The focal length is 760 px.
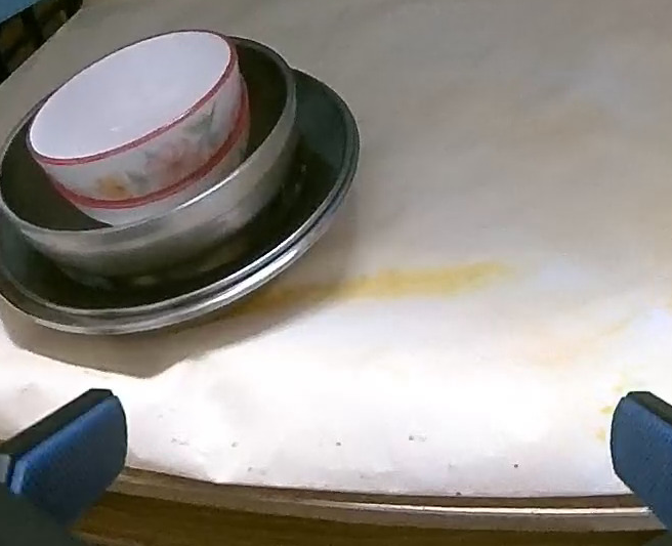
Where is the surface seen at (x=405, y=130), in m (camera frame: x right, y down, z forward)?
(0.031, -0.064, 0.345)

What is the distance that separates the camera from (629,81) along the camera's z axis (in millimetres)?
338

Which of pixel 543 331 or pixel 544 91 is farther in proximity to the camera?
pixel 544 91

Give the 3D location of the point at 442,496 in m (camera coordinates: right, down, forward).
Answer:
(0.031, 0.066, 0.221)

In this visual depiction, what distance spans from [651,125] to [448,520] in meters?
0.196

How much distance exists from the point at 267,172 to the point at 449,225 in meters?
0.075

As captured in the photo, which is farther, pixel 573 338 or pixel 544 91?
pixel 544 91

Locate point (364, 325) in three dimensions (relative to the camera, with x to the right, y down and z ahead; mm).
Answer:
(10, 18, 264)

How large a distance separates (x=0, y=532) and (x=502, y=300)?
0.214m

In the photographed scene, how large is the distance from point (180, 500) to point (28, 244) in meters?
0.124

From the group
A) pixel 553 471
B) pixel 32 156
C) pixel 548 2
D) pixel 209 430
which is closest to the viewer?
pixel 553 471

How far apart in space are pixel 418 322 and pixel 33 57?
0.312 meters

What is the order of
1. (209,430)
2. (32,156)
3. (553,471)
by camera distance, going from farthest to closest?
(32,156)
(209,430)
(553,471)

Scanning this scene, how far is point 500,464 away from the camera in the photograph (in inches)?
8.53

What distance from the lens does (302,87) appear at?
0.328m

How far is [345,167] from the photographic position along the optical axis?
292 mm

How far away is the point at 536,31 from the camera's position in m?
0.382

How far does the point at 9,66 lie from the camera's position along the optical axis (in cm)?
45.5

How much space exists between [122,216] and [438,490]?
0.146 metres

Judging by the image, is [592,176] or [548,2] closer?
[592,176]

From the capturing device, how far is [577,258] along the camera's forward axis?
27.1 centimetres

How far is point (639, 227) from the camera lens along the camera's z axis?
0.274 metres

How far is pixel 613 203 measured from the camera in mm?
287
